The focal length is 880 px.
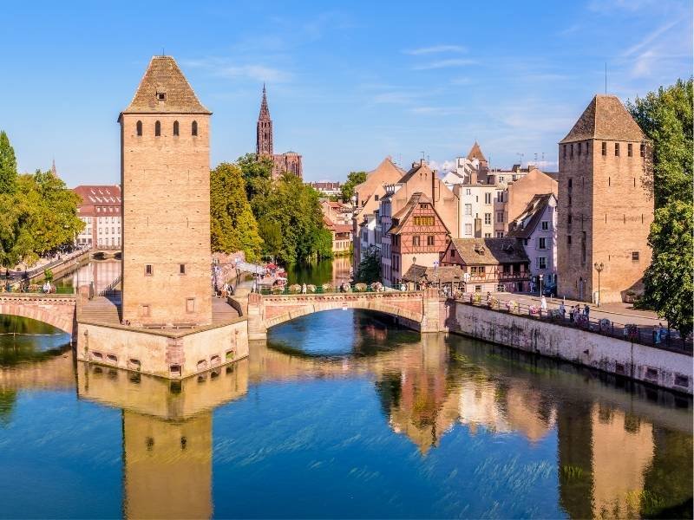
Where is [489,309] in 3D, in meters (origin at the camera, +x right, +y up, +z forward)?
(9.37, -3.28, 57.91)

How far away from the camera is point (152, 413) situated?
41125mm

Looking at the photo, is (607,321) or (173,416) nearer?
(173,416)

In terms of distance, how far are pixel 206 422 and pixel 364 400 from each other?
329 inches

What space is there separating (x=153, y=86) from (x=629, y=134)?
103 ft

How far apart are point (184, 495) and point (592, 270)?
3592 centimetres

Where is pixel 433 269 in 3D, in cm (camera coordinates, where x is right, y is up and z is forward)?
(659, -76, 6725)

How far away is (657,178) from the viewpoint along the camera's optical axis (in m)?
60.1

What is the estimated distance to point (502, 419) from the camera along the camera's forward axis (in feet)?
131

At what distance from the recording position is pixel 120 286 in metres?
73.8

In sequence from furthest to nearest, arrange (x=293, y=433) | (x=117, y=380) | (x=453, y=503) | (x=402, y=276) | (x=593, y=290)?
(x=402, y=276) > (x=593, y=290) > (x=117, y=380) > (x=293, y=433) > (x=453, y=503)

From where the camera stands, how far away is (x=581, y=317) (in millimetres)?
50438

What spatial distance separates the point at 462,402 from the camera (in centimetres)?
4319

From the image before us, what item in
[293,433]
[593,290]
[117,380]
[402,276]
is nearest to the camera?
[293,433]

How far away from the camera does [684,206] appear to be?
142 feet

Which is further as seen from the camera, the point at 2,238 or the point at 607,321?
the point at 2,238

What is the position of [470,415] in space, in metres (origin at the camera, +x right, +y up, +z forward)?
(5.72, -7.21, 40.81)

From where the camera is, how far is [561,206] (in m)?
62.4

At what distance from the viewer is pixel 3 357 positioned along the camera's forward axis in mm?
53656

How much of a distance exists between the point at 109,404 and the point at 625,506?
24.7 meters

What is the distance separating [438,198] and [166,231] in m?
35.3

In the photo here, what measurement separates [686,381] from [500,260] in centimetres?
2861
